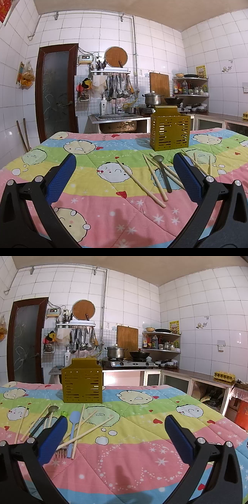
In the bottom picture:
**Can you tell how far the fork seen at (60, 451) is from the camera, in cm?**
17

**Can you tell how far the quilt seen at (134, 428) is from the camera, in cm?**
28

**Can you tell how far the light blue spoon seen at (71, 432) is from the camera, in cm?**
24

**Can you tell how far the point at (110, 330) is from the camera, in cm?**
184

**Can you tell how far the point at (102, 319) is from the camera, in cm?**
172

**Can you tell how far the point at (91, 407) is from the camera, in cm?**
37

